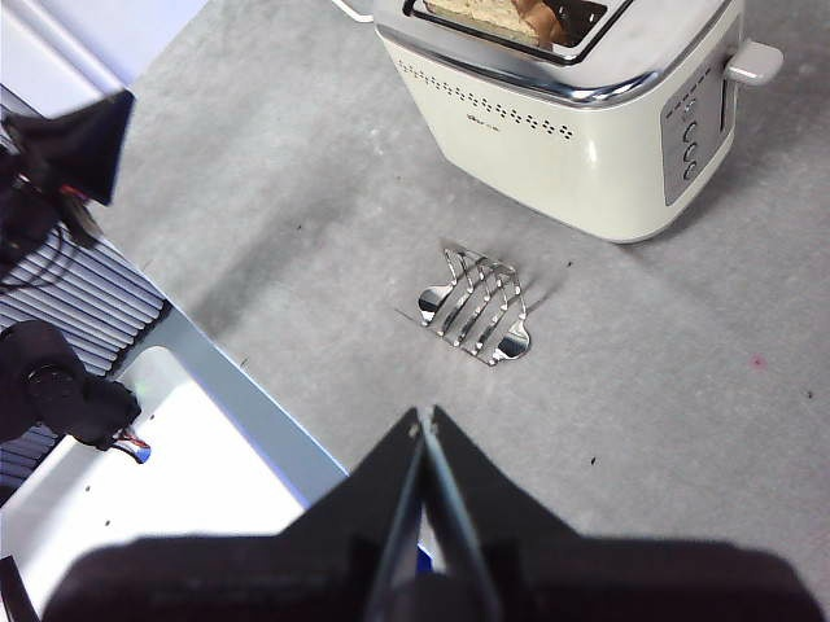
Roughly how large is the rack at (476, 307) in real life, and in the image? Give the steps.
Real size ≈ 8.7 cm
Opposite edges: (461, 349), (502, 261)
Size in the image = √((502 - 461)² + (349 - 261)²) = 97 px
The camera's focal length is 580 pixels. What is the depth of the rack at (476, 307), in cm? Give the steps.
Distance from the camera = focal length × real size / size in the image = 580 × 8.7 / 97 = 52.0 cm
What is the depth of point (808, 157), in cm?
45.1
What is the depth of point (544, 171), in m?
0.431
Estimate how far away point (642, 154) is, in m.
0.370
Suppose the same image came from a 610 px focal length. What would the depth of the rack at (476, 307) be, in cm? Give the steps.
Distance from the camera = focal length × real size / size in the image = 610 × 8.7 / 97 = 54.7 cm
